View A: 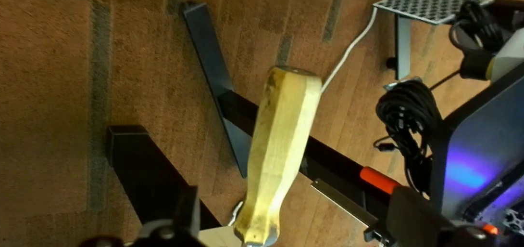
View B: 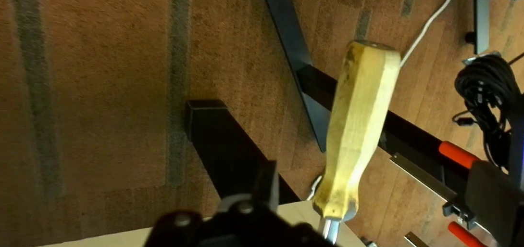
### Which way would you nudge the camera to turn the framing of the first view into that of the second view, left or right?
left

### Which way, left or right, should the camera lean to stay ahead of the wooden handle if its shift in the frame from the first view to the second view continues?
right

